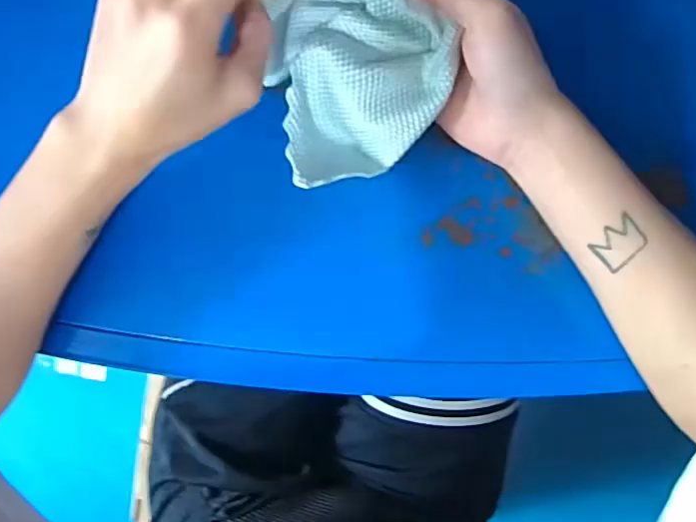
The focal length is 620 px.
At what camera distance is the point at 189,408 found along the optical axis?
508mm

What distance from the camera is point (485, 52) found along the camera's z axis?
0.288 metres

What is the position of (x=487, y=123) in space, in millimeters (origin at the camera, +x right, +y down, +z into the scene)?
(75, -71, 316)

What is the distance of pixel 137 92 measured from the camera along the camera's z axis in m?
0.244

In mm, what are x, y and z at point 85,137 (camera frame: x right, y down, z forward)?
(-121, -54, 260)

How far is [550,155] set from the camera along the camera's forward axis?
0.307 meters

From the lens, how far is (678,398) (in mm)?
313

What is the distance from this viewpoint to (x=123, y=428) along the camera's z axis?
3.768 ft

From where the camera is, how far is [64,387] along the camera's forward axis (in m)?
1.256

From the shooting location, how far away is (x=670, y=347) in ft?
0.996

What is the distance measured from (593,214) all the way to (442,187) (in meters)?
0.087

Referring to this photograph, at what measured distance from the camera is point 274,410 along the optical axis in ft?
1.709

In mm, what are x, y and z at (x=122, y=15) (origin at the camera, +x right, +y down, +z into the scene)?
(-95, -101, 231)
